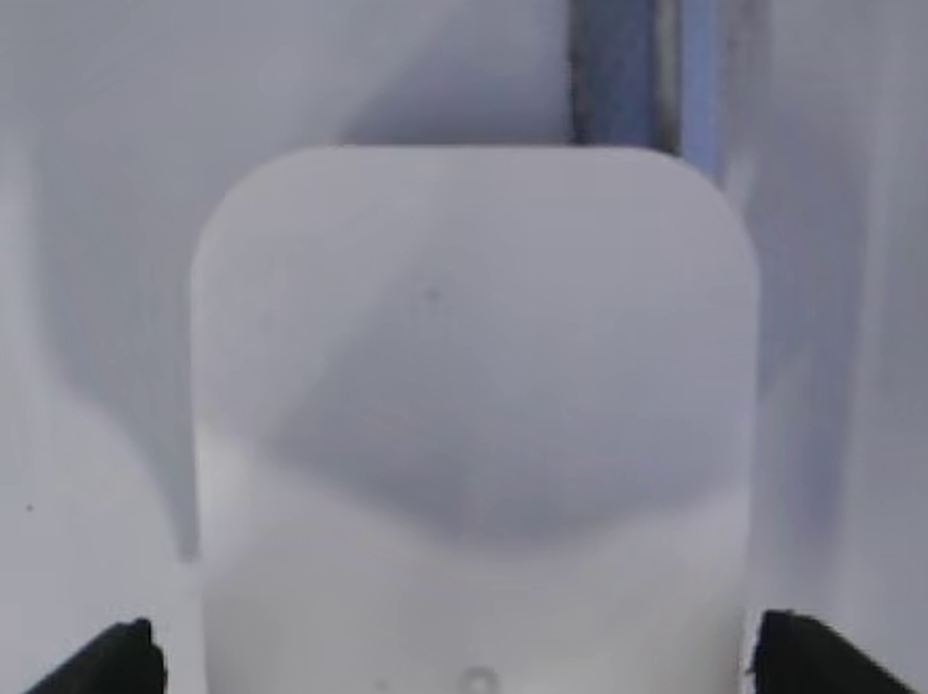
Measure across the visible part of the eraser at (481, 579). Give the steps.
Actual size: about 6.1 cm
Edge pixels: (204, 579), (744, 579)
Apparent size = 744 - 204 = 540 px
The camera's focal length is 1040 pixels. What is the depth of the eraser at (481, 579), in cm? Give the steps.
Depth = focal length * actual size / apparent size = 1040 * 6.1 / 540 = 11.7 cm
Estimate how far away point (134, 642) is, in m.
0.11
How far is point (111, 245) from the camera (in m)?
0.14
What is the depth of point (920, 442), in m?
0.16
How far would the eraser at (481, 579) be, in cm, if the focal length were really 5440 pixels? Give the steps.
Depth = focal length * actual size / apparent size = 5440 * 6.1 / 540 = 61.5 cm
